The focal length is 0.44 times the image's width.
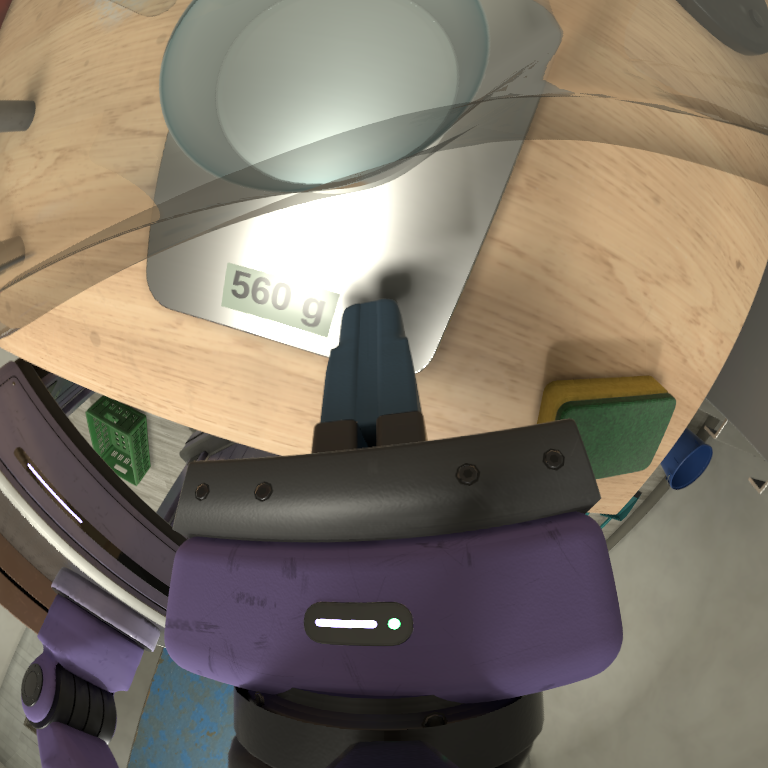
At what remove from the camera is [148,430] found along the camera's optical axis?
138.9 centimetres

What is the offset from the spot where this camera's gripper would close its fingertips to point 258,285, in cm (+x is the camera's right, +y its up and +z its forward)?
(-6.0, 3.1, 2.2)

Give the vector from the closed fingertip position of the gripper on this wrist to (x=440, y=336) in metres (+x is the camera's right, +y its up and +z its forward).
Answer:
(0.030, 0.006, 0.032)

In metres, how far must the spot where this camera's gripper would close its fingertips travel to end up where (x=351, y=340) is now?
0.029

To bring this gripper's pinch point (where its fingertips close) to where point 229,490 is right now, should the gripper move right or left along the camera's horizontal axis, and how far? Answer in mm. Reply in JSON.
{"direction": "left", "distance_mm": 34}

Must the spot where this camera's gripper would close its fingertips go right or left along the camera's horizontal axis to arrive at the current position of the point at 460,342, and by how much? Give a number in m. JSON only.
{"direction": "right", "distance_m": 0.045}

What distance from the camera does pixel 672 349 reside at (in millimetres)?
174

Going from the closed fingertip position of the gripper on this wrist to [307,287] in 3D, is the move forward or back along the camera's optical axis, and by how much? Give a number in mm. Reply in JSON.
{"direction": "forward", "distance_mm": 22}

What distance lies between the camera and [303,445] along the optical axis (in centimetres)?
22.6

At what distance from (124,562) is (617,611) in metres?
0.507

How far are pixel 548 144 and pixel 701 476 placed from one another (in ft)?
6.672

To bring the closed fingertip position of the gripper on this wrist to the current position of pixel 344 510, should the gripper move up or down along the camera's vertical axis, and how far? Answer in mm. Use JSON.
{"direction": "down", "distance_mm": 42}

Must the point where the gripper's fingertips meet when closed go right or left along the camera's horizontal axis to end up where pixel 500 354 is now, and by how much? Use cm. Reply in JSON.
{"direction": "right", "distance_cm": 6.9}

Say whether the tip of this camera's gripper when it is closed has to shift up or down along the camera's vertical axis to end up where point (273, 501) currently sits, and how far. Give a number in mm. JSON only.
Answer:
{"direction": "down", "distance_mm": 42}

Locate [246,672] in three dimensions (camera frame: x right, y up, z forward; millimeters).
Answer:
(-25, -53, 42)

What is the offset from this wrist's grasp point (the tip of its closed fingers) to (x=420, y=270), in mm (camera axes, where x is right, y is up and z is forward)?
(18, 34, 16)

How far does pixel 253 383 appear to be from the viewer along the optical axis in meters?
0.202

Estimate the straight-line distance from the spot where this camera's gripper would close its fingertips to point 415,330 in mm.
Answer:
37

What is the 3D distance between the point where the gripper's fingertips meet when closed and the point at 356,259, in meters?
0.043

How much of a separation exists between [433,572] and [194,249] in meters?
0.172
